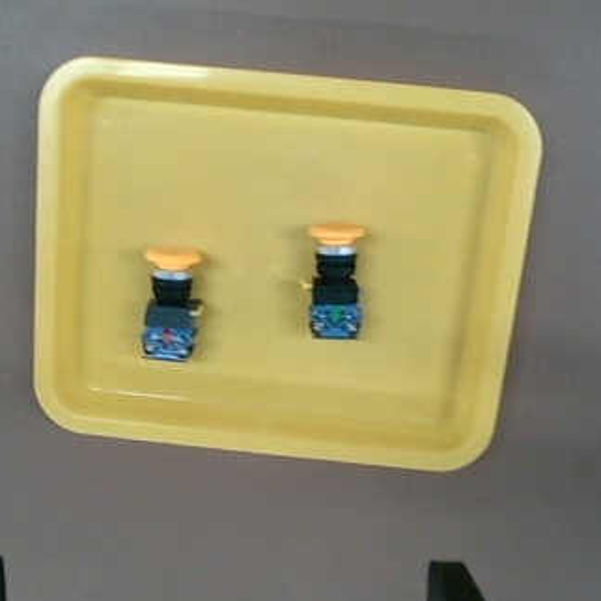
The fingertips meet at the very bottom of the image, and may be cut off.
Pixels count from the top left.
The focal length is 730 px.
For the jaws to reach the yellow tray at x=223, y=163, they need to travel 20 millimeters to the left, 127 millimeters up and 364 millimeters forward.
